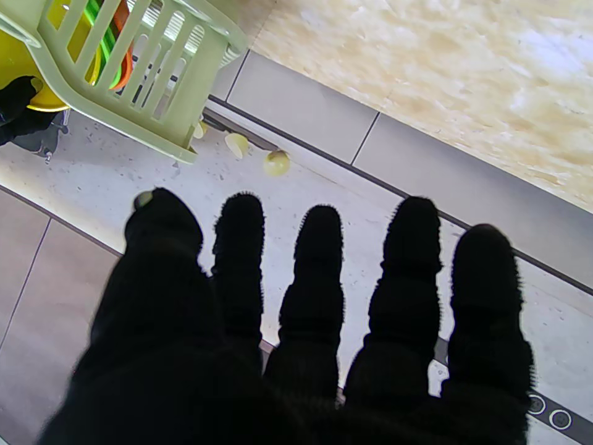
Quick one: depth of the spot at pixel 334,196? approx. 54.1 centimetres
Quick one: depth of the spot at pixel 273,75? approx. 55.5 centimetres
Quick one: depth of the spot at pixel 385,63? approx. 35.5 centimetres
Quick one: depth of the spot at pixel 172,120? approx. 33.8 centimetres
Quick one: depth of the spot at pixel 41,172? approx. 63.8 centimetres
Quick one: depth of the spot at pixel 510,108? approx. 30.5 centimetres
